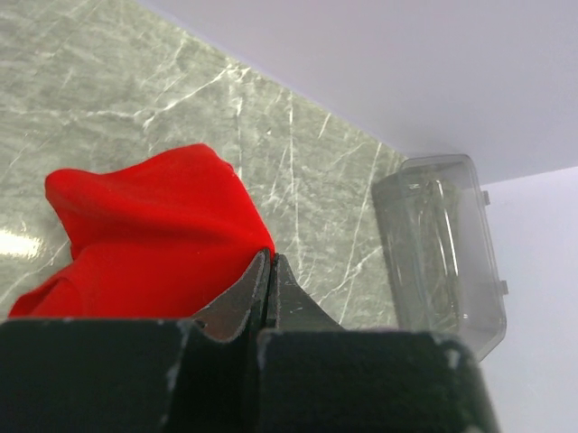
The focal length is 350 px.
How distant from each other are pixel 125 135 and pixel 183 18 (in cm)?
19.2

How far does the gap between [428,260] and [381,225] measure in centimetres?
17.6

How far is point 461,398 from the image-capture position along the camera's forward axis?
0.098 feet

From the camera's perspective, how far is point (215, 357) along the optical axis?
1.80 inches

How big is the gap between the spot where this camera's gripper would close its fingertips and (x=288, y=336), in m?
0.116

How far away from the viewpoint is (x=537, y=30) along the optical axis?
0.446 m

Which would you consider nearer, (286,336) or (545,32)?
(286,336)

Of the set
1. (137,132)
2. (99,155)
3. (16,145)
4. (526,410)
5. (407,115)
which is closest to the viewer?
(16,145)

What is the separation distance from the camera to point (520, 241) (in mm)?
817

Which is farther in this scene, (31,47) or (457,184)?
(457,184)

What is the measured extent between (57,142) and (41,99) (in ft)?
0.157

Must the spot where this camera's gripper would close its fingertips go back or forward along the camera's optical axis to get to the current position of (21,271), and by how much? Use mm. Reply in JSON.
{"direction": "forward", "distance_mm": 200}

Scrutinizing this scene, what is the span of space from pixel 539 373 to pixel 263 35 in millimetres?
842

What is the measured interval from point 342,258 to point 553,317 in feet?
1.614

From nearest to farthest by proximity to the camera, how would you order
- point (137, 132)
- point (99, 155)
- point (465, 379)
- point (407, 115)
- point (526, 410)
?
point (465, 379), point (99, 155), point (137, 132), point (407, 115), point (526, 410)

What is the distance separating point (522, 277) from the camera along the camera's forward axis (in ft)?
2.613

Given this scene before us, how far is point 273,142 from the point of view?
56.8 centimetres

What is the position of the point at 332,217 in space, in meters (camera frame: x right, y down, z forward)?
(0.080, -0.002, 0.627)

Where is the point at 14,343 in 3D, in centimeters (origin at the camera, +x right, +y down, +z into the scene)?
(-2.6, 1.2, 3.3)

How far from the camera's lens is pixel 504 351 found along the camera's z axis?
2.590ft

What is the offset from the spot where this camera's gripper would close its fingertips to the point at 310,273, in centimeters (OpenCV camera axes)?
(4.3, 7.2, 43.0)

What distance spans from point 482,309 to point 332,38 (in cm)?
69.3

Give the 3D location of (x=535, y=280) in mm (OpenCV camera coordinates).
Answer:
(549, 136, 776)

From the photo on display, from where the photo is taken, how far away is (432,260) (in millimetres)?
807

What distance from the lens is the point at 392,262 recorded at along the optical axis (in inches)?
27.98

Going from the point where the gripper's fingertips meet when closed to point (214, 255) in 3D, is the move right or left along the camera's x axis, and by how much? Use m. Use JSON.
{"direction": "left", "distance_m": 0.034}
